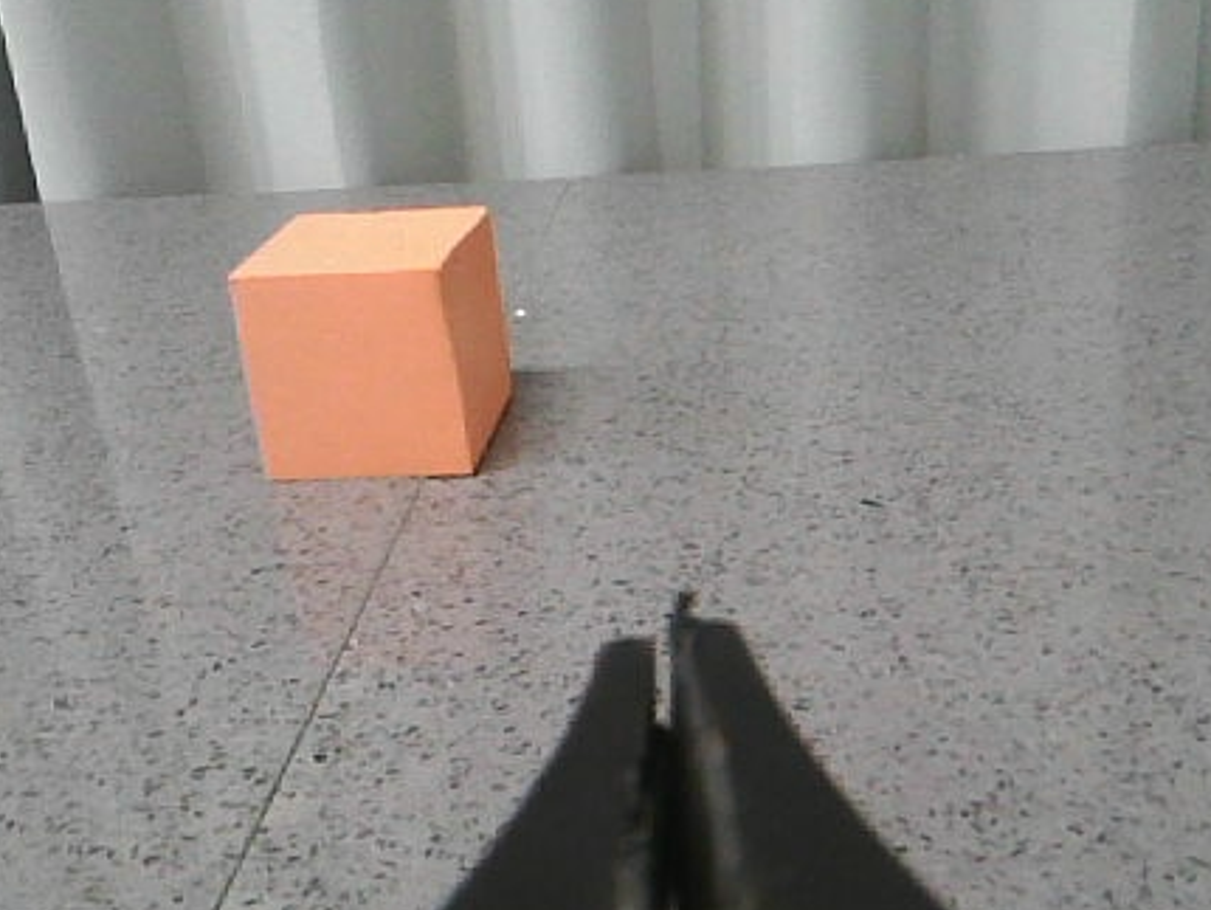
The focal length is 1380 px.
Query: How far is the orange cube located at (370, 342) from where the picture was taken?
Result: 15.0 in.
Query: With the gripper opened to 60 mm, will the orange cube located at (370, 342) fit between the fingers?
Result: No.
